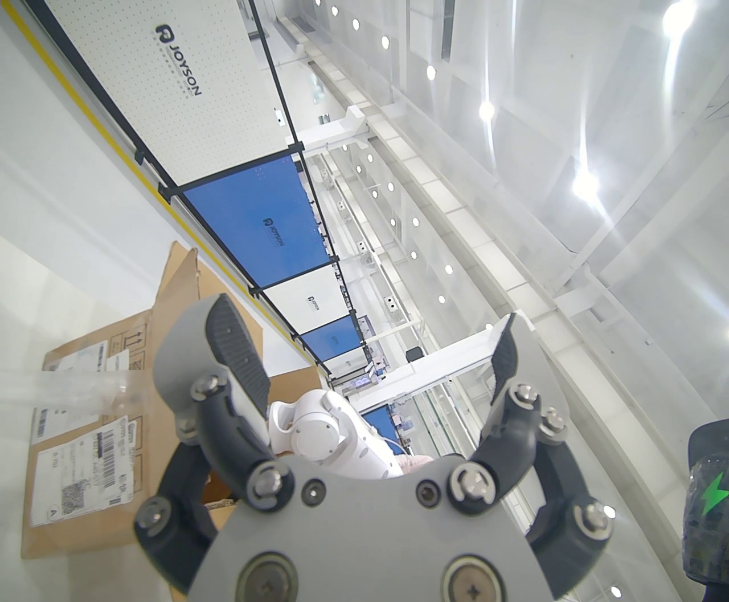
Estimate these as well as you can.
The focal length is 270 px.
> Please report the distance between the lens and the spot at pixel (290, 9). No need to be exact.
11.8 m.
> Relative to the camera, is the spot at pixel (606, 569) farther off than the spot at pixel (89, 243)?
Yep.
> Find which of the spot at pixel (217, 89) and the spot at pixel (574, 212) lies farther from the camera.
The spot at pixel (574, 212).
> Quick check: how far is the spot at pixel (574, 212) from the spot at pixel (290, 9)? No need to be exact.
15.3 m.
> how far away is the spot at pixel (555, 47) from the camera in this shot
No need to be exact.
6.0 m.
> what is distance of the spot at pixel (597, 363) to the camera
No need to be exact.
7.6 m.
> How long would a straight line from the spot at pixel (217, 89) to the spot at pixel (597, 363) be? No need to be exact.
10.1 m.
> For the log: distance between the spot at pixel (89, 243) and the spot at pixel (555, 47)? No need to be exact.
9.5 m.
